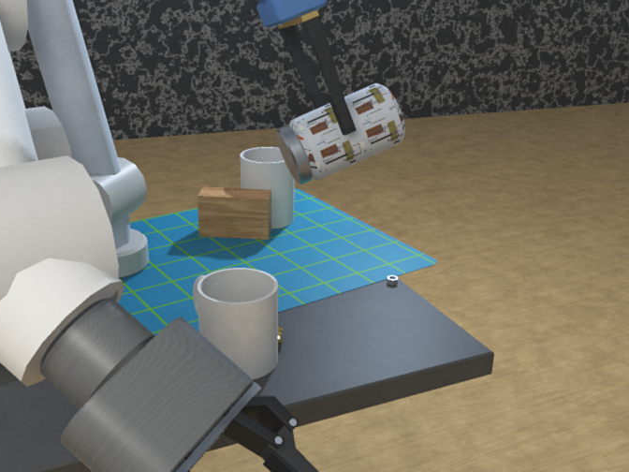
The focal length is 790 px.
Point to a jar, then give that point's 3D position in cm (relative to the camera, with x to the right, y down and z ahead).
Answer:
(325, 140), at (1.1, -9.9, 81.2)

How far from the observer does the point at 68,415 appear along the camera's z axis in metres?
0.72

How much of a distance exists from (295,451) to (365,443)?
132.3 cm

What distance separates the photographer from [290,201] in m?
1.14

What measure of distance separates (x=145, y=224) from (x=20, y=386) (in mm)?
417

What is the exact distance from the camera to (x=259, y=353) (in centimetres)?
77.2

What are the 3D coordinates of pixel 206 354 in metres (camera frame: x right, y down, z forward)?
(-0.064, 0.071, 0.470)

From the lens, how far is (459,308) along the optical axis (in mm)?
2341

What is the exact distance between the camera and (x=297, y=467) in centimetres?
46.8

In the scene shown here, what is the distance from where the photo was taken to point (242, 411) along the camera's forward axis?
48.0 cm

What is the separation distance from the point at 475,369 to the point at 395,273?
8.14 inches

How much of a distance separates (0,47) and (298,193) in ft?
2.18

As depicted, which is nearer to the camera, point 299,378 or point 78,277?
point 78,277

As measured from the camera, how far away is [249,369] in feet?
2.54

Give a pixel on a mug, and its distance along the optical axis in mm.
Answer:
[240,321], 750 mm

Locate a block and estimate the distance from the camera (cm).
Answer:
[234,213], 108.7 cm

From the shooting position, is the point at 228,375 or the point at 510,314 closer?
the point at 228,375

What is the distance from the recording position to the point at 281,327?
2.820ft

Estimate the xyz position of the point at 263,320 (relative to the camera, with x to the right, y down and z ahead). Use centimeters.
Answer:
(-4.9, 8.2, 76.1)

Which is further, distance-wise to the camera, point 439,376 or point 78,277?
point 439,376
